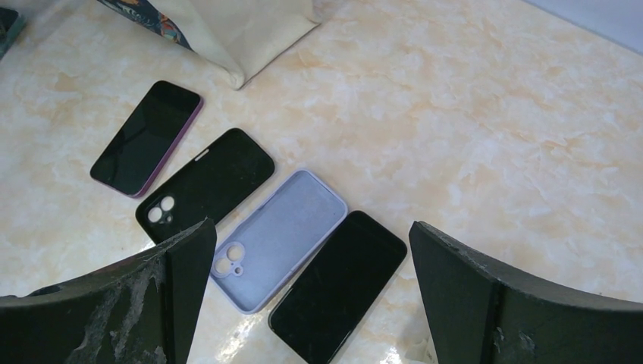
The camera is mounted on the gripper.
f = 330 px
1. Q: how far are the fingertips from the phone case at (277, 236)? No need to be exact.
My estimate: 20 centimeters.
